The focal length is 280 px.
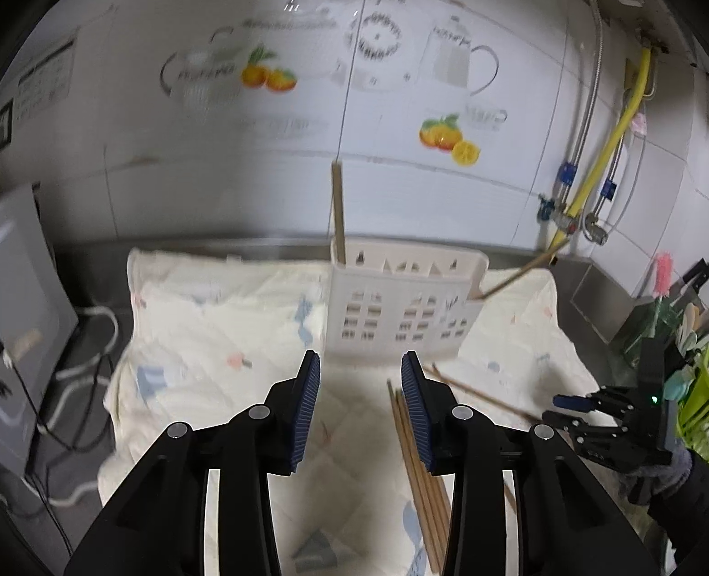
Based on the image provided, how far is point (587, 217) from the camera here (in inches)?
16.40

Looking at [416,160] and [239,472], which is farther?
[416,160]

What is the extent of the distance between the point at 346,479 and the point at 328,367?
14.3cm

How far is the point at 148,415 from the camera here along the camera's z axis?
0.227m

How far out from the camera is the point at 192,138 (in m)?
0.262

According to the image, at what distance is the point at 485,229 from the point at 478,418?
1.390ft

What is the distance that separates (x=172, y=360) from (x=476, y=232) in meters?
0.488

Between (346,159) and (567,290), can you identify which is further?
(567,290)

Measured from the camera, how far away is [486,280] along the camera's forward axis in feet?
1.463

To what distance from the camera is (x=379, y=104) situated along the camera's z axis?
0.285 meters

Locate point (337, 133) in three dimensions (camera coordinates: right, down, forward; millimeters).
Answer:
(-22, -186, 301)

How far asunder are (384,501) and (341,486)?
0.045 m

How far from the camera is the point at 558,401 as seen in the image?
0.841 feet

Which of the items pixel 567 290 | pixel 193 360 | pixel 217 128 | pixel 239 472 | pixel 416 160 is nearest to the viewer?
pixel 239 472

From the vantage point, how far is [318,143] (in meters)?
0.305

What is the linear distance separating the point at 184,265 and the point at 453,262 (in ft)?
1.132

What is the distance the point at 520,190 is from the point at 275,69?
0.407 meters

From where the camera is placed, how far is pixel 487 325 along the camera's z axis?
0.442 metres

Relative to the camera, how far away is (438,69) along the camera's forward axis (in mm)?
261

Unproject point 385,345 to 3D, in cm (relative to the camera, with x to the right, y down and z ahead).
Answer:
(3.7, 6.9, 32.9)

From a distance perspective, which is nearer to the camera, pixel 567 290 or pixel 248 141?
pixel 248 141

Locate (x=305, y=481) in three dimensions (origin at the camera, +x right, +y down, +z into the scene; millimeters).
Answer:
(-49, 188, 222)

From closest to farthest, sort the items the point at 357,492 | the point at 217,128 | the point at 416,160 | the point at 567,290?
the point at 357,492 → the point at 217,128 → the point at 416,160 → the point at 567,290
